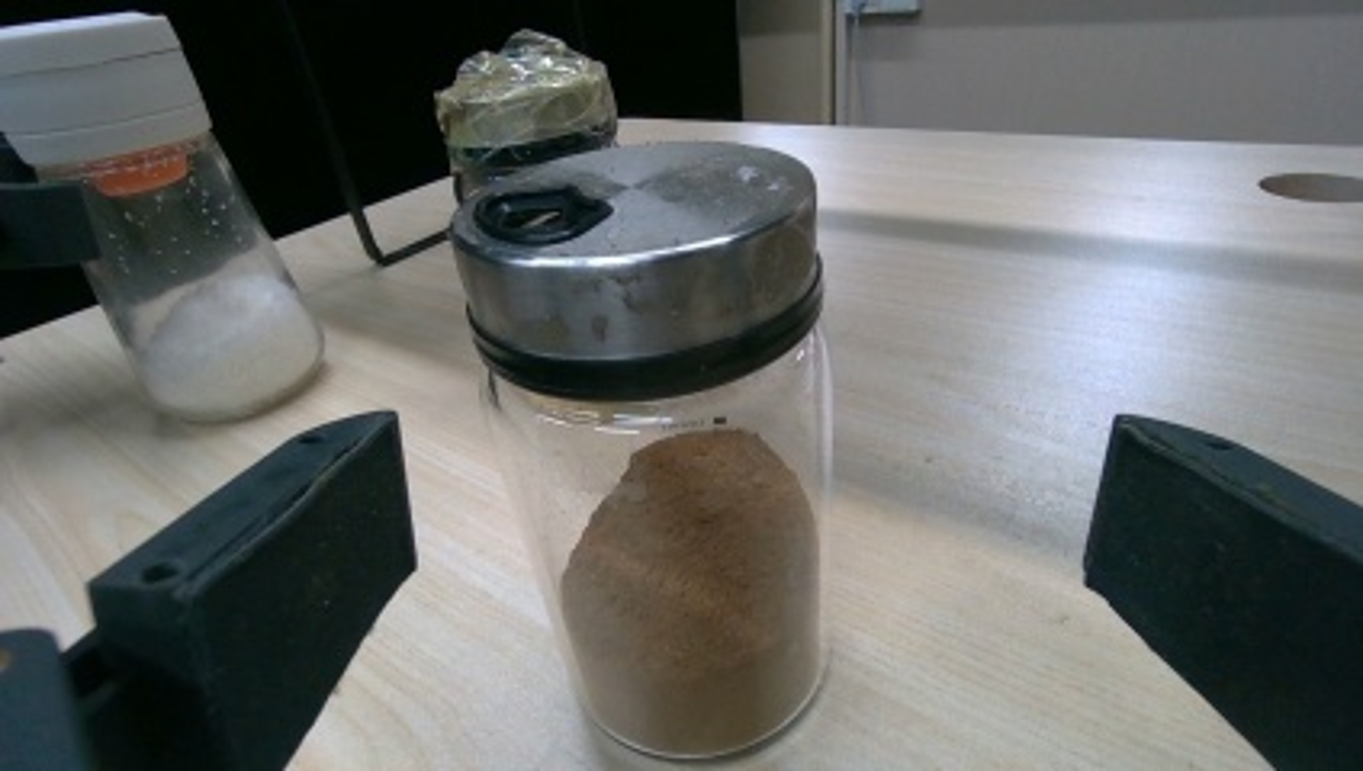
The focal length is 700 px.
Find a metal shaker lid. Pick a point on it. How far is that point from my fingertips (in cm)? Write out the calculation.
Where the fingertips would meet: at (735, 426), depth ~ 11.2 cm
Metal shaker lid: at (638, 255), depth ~ 8.4 cm
Forward = object depth - fingertip depth = 8.4 - 11.2 = -2.8 cm
Right of the fingertips ~ -1.4 cm
Down from the fingertips ~ -2.2 cm
Total distance = sqrt(forward**2 + right**2 + down**2) = sqrt((-2.8)**2 + (-1.4)**2 + (-2.2)**2) = 3.8 cm
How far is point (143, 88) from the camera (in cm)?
22.2
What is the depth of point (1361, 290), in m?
0.263
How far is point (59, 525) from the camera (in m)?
0.230
